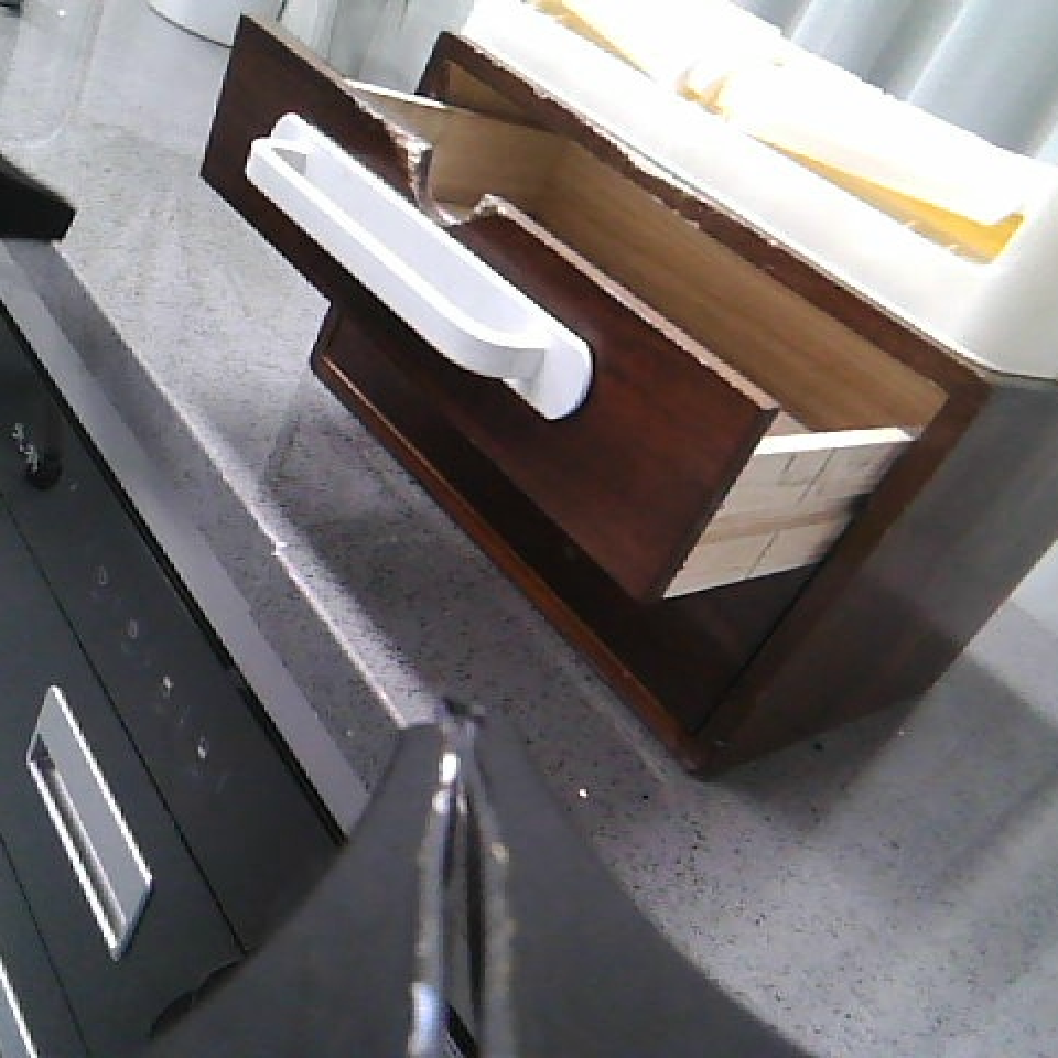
[INFO] the drawer at <757, 397> long side: 33.3 centimetres
[INFO] depth reading for the drawer at <757, 397>: 31.7 centimetres
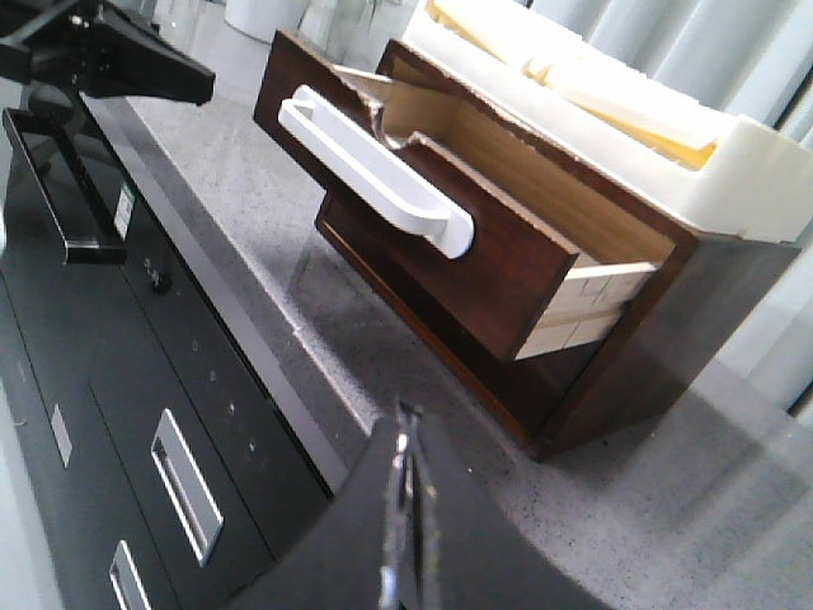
[INFO] depth reading for the drawer at <565, 247>: 32.4 centimetres
